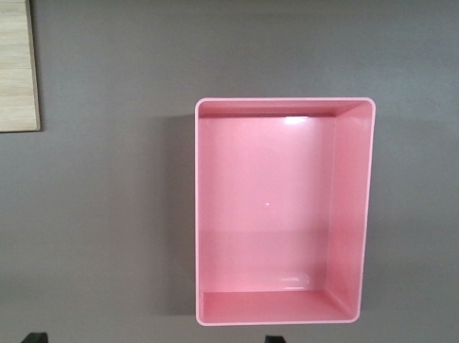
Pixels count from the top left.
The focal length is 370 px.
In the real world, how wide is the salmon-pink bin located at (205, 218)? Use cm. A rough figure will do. 26 cm
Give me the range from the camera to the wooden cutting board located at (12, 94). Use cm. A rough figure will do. 56 cm
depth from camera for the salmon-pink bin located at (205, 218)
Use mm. 609 mm
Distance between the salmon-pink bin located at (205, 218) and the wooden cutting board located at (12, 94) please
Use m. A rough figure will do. 0.36 m
